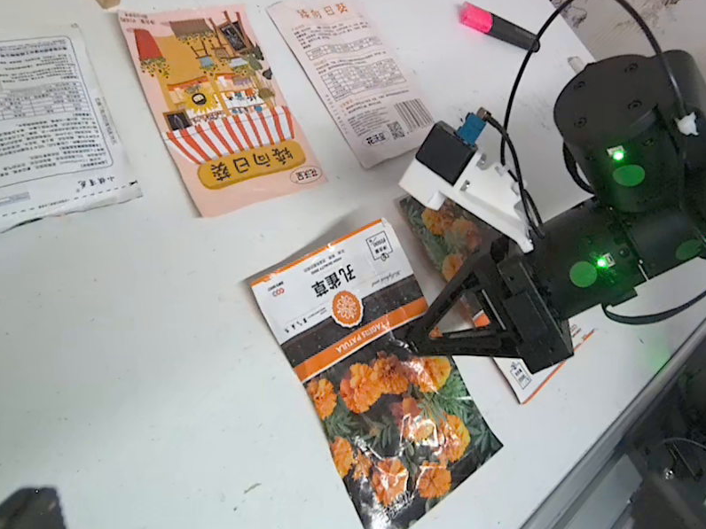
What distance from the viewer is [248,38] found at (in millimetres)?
494

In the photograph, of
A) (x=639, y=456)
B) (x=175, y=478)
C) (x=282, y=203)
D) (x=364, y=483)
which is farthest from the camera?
(x=639, y=456)

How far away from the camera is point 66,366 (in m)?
0.34

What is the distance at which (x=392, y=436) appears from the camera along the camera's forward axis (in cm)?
41.6

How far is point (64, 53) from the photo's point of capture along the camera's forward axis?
1.350 feet

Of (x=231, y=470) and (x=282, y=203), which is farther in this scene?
(x=282, y=203)

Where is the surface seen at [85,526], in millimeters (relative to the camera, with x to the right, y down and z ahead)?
(-136, 121, 322)

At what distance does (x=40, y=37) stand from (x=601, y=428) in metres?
0.51

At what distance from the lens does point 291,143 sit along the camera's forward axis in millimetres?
470

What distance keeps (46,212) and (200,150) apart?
0.364 feet

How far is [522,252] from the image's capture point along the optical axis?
36.9 cm

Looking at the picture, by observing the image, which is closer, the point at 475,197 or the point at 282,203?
the point at 475,197

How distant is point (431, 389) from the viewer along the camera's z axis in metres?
0.44

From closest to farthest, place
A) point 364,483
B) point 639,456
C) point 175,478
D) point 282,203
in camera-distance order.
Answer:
point 175,478
point 364,483
point 282,203
point 639,456

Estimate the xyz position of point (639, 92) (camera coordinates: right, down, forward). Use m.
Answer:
(0.153, -0.087, 0.310)

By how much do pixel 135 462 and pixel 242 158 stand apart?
20.6 cm

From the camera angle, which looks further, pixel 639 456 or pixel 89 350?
pixel 639 456

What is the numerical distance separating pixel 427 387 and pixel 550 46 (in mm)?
457

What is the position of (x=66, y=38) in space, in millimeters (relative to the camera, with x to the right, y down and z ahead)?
(-210, -156, 418)

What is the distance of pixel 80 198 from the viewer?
0.38m

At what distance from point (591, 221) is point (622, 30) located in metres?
0.56

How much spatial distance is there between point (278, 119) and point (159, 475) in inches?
10.12

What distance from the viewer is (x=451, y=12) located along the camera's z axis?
638 mm
